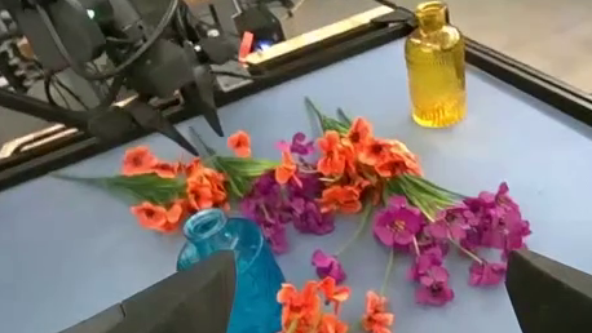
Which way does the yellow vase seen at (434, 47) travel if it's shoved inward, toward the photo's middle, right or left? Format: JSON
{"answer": "left"}
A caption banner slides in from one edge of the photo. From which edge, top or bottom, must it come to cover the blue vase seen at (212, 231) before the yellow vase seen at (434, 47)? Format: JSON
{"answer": "bottom"}
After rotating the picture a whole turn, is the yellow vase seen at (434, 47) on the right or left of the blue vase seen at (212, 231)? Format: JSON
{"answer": "right"}
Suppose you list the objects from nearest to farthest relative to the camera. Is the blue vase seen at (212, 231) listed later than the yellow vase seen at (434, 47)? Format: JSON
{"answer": "no"}
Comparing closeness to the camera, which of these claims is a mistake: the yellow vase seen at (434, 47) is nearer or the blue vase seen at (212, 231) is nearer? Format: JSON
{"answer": "the yellow vase is nearer"}
